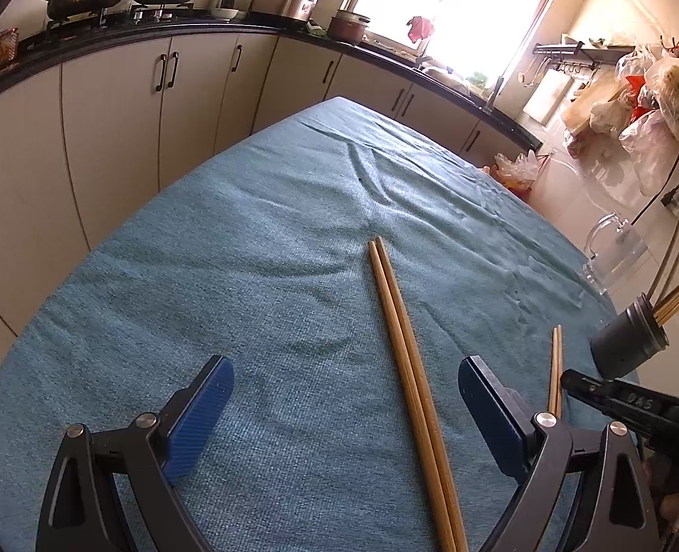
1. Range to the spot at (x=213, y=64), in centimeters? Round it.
approximately 82 centimeters
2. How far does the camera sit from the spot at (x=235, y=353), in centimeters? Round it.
approximately 12 centimeters
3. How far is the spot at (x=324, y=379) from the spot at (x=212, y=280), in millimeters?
approximately 76 millimeters
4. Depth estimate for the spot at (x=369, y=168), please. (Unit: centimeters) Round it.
approximately 29 centimeters
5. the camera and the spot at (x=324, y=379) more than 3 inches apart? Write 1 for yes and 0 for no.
1
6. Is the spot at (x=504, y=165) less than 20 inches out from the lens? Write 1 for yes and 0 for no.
0
